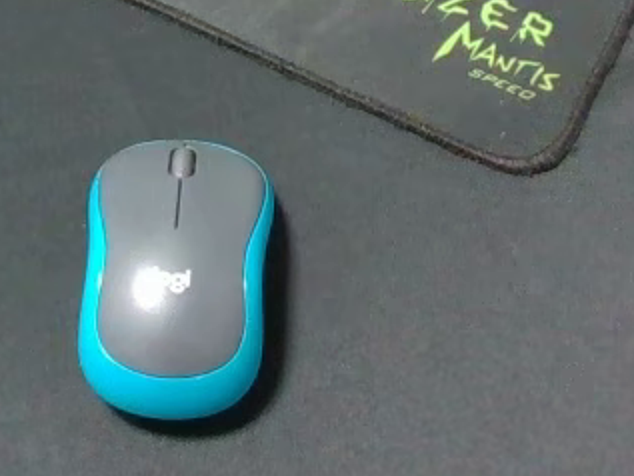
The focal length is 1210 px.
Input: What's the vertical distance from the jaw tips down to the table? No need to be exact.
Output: about 22 cm
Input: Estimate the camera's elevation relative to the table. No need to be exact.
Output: about 34 cm
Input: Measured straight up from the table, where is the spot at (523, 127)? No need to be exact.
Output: about 0 cm
